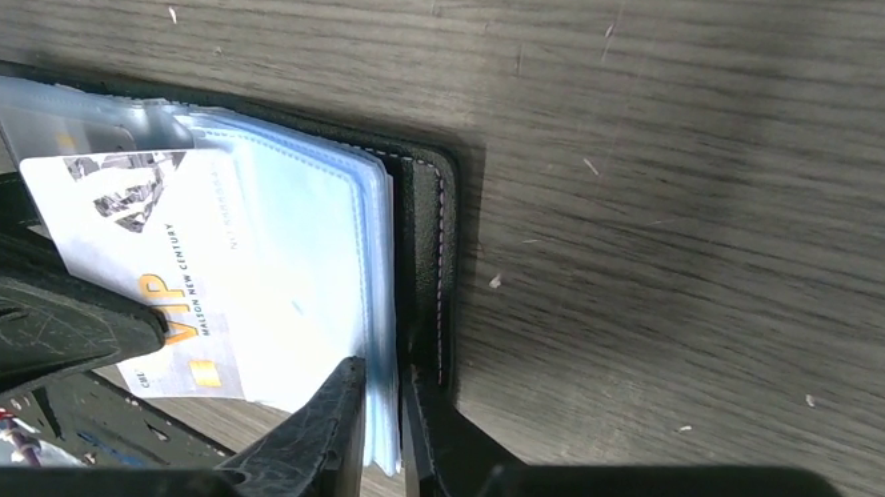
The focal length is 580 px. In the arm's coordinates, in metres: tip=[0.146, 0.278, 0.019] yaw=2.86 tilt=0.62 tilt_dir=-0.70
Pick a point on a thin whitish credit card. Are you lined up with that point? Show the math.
Thin whitish credit card: at (141, 220)
Going straight down, the gripper lands at: (381, 375)
Offset right in the picture ≈ -0.065 m
Offset up in the picture ≈ 0.032 m
Picture right, in the arm's axes = (cos(yaw), sin(yaw)) = (cos(2.86), sin(2.86)) = (-0.961, 0.278)
Picture up, in the arm's axes = (-sin(yaw), cos(yaw)) = (-0.278, -0.961)
Move = offset right × picture right + offset up × picture up = -0.065 × (-0.961, 0.278) + 0.032 × (-0.278, -0.961) = (0.054, -0.049) m
Target = tip + move = (0.146, 0.278) + (0.054, -0.049) = (0.200, 0.229) m
Distance to move = √(0.054² + (-0.049)²) = 0.073 m
Lined up (within 0.02 m)? 0.073 ≥ 0.02, so no
